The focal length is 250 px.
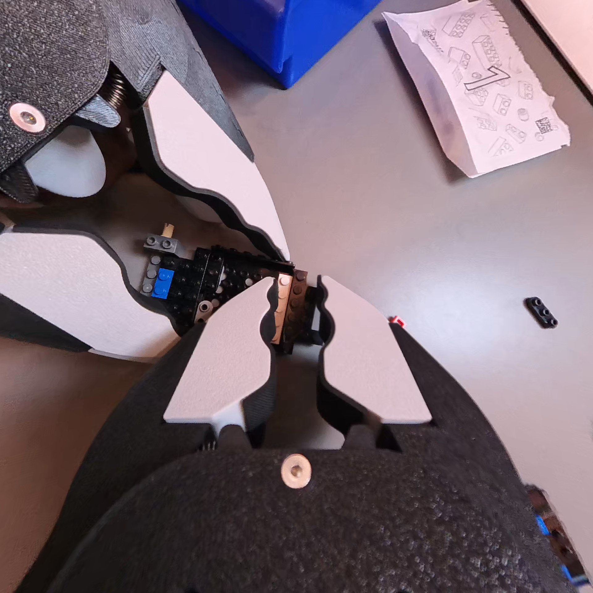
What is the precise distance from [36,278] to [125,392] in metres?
0.083

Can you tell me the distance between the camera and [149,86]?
77 millimetres

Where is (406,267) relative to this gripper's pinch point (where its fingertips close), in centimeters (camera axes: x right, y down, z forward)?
(7.1, -1.0, 1.7)

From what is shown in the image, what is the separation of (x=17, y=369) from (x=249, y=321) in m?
0.132

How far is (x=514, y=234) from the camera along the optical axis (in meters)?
0.173

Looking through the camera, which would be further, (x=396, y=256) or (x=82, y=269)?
(x=396, y=256)

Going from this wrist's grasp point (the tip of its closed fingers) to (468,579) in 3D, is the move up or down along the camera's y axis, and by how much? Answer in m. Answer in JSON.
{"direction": "down", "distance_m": 0.051}

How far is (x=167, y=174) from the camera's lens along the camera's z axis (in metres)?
0.085

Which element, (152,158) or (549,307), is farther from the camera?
(549,307)

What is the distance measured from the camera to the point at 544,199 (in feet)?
0.593

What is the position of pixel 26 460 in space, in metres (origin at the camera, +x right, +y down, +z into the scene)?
(-0.132, 0.080, 0.122)

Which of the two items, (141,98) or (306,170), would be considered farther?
(306,170)

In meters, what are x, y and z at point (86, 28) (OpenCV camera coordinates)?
(-0.053, -0.067, 0.062)

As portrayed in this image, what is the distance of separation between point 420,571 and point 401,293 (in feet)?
0.446

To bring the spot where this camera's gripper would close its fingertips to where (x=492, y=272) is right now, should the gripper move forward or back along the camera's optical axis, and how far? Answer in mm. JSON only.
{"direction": "forward", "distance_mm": 23}

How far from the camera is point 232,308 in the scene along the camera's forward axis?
0.338 ft

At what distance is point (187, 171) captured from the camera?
8.9 centimetres

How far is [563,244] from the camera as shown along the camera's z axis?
0.580 ft

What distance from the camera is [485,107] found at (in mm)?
177

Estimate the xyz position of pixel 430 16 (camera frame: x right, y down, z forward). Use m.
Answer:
(0.103, -0.216, 0.192)

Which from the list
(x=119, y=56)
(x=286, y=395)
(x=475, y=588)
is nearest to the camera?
(x=475, y=588)

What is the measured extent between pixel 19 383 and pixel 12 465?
0.039 meters

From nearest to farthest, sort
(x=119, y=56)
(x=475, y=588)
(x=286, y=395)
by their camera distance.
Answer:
1. (x=475, y=588)
2. (x=119, y=56)
3. (x=286, y=395)

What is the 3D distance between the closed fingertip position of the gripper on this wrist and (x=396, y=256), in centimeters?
7.0

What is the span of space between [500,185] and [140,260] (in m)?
0.245

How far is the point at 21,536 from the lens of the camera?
117 millimetres

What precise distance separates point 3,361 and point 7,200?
0.101m
